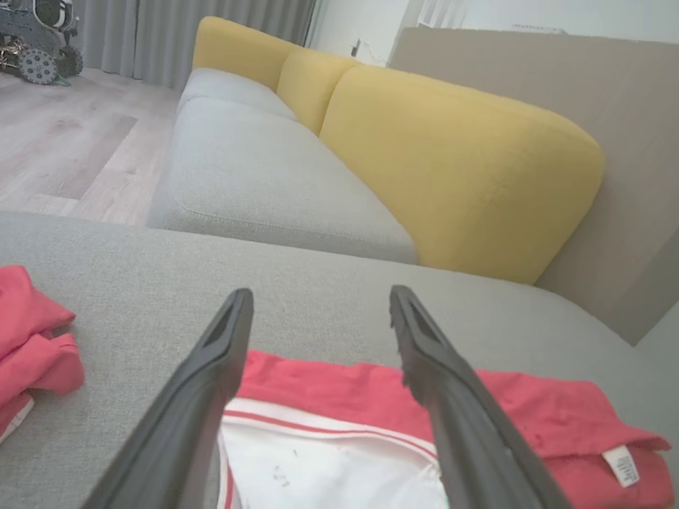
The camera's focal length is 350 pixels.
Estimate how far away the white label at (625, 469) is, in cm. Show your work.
True span ≈ 3.4 cm
Edge pixels: (613, 449), (634, 483)
Span in the image = √((634 − 613)² + (483 − 449)²) = 40 px
Depth = focal length × true span / span in the image = 350 × 3.4 / 40 = 29.8 cm
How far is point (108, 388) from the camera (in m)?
0.24
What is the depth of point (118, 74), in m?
3.02
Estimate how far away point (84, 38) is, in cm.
281.6
